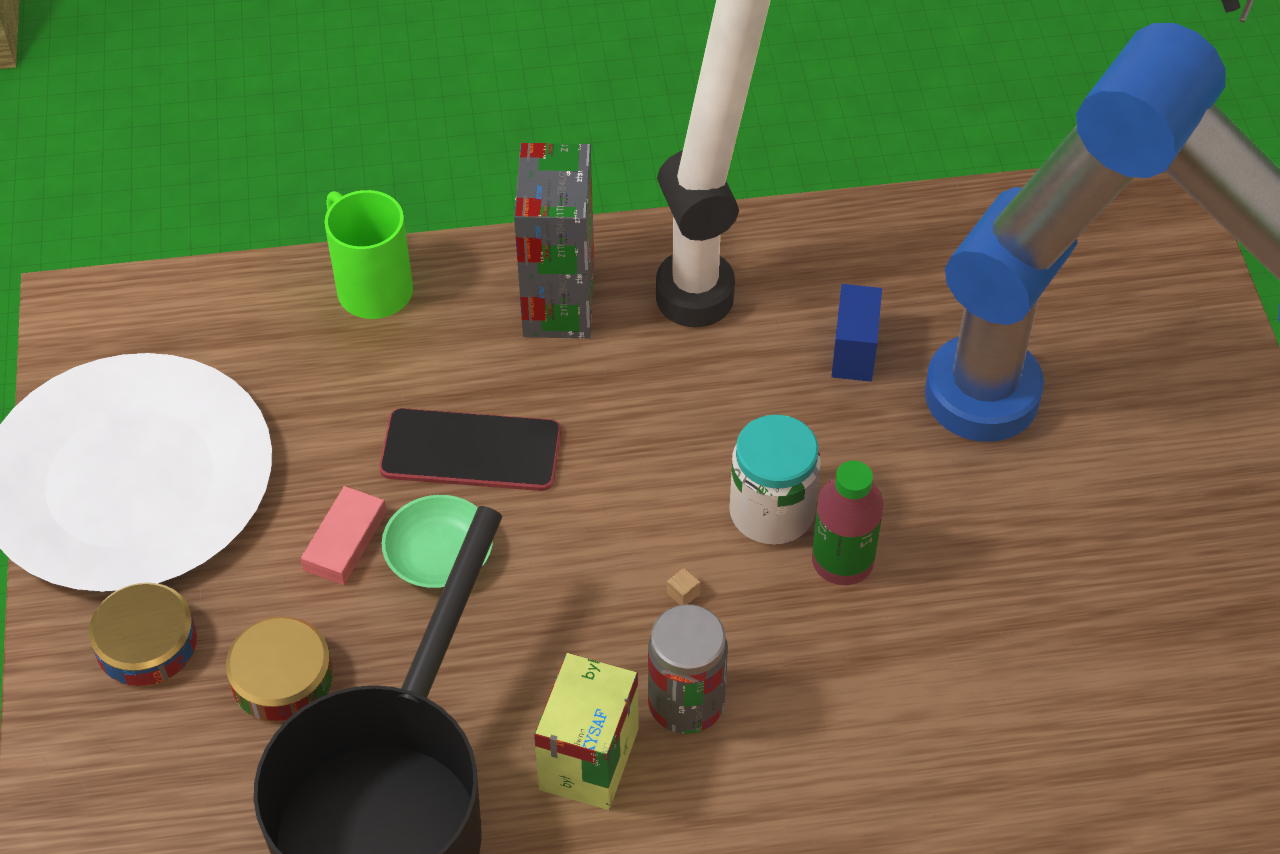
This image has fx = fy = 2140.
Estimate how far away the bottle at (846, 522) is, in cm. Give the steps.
Actual size ≈ 5.2 cm
Opposite edges: (816, 519), (879, 526)
Size in pixels = √((879 - 816)² + (526 - 519)²) = 63 px
Distance from the camera = focal length · actual size / size in pixels = 2140 · 5.2 / 63 = 176.6 cm
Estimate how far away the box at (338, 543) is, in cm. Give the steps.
Actual size ≈ 8.6 cm
Opposite edges: (320, 575), (367, 494)
Size in pixels = √((367 - 320)² + (575 - 494)²) = 94 px
Distance from the camera = focal length · actual size / size in pixels = 2140 · 8.6 / 94 = 195.8 cm
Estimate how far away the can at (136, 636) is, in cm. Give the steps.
Actual size ≈ 8.3 cm
Opposite edges: (94, 650), (192, 618)
Size in pixels = √((192 - 94)² + (650 - 618)²) = 103 px
Distance from the camera = focal length · actual size / size in pixels = 2140 · 8.3 / 103 = 172.4 cm
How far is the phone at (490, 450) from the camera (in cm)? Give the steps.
Actual size ≈ 15.7 cm
Opposite edges: (384, 442), (557, 456)
Size in pixels = √((557 - 384)² + (456 - 442)²) = 174 px
Distance from the camera = focal length · actual size / size in pixels = 2140 · 15.7 / 174 = 193.1 cm
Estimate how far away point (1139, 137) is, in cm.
156.2
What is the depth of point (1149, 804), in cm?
171.9
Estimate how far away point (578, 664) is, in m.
1.687
